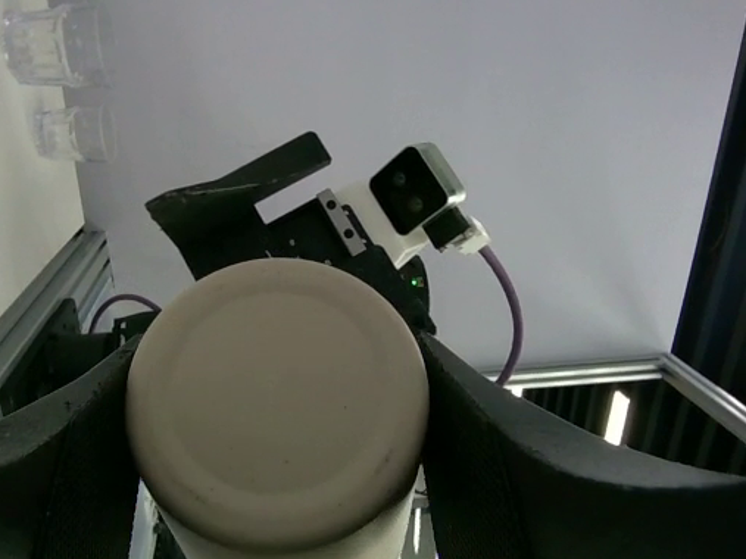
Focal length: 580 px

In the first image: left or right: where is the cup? left
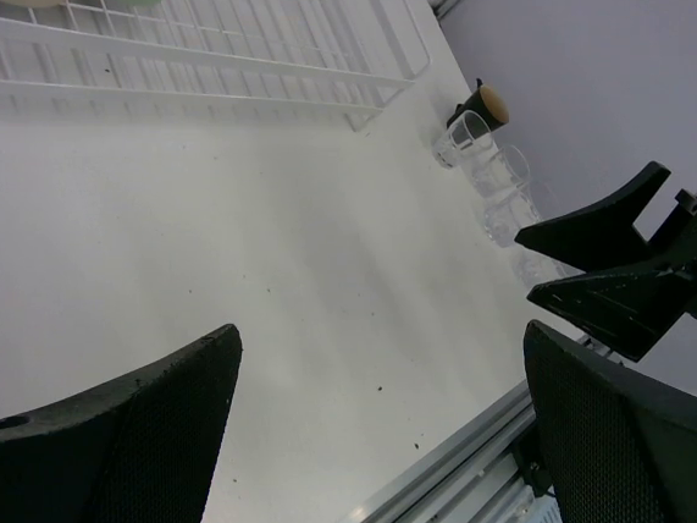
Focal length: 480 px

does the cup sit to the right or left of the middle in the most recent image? right
